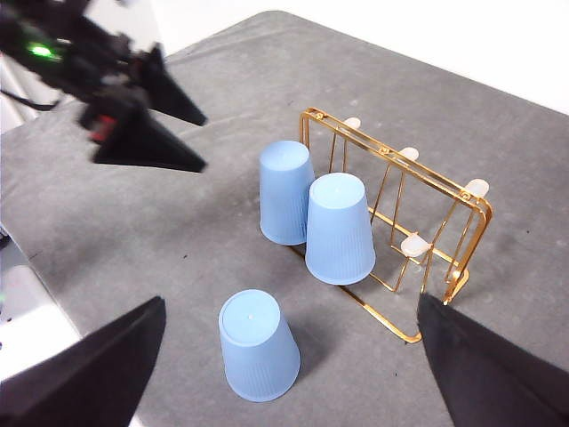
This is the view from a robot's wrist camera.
Query: Measure the straight-line distance from the surface at (235, 180) to the surface at (208, 344).
Result: 26.8 cm
Query: Could you estimate how far the surface at (404, 53) is from the camera?
Result: 85.7 cm
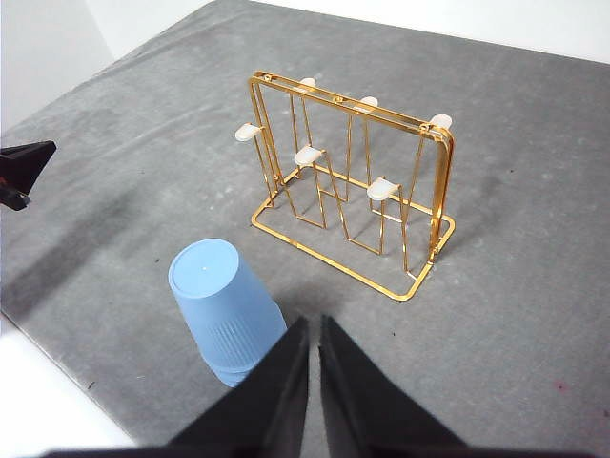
Query: Measure the straight-line distance from the surface at (474, 385) to the surface at (242, 287).
Result: 25.2 cm
Query: Could you estimate how far the surface at (242, 287) is from the camera?
Result: 26.2 cm
